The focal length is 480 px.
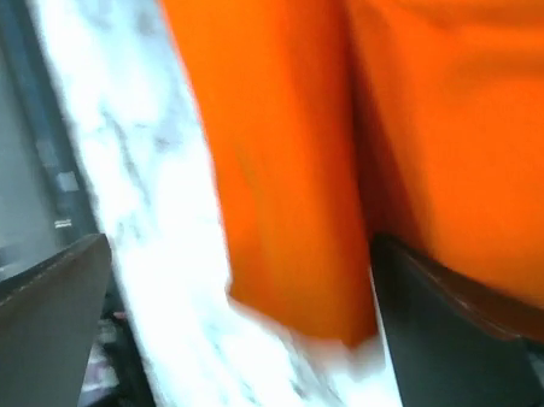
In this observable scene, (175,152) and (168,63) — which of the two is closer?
(168,63)

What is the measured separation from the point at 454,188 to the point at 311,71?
0.154 feet

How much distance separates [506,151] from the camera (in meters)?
0.11

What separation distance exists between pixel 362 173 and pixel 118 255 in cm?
25.2

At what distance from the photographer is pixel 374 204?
0.462ft

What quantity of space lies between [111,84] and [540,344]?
0.829 ft

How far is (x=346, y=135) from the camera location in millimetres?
132

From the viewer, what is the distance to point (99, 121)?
0.961 ft

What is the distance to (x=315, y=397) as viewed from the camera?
216 millimetres

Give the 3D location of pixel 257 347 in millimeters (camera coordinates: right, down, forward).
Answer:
(-7, 72, 240)

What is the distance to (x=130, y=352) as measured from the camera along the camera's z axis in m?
0.40

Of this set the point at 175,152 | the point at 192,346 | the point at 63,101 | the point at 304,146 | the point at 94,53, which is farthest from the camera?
the point at 63,101

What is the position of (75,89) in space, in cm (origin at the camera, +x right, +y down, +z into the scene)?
(-13.1, -7.6, 30.7)

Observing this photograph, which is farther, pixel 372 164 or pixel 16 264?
pixel 16 264

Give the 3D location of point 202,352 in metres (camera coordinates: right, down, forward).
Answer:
(-0.043, 0.090, 0.290)

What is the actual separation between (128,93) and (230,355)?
0.509 ft

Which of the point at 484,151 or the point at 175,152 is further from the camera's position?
the point at 175,152

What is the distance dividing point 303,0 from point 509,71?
0.05 metres

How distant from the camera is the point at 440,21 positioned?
0.348ft

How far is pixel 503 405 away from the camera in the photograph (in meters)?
0.07

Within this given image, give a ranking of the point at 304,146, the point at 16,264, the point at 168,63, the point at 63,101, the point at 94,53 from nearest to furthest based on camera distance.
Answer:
the point at 304,146 → the point at 168,63 → the point at 94,53 → the point at 63,101 → the point at 16,264

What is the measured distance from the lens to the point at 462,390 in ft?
0.29
